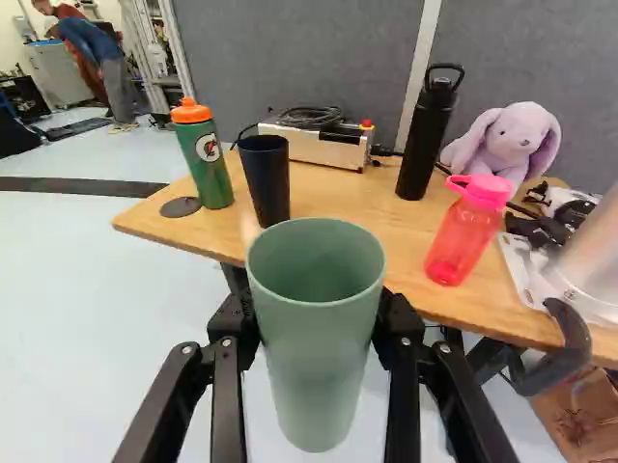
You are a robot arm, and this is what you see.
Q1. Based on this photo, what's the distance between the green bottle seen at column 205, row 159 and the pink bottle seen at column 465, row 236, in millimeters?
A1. 457

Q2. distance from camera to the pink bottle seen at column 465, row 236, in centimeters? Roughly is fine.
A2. 30

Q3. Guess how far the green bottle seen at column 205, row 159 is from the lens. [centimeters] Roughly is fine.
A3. 44

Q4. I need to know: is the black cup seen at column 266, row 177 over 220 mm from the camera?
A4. Yes

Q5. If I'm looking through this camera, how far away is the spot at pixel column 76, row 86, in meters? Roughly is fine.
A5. 4.12

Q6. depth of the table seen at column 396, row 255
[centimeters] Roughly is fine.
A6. 41

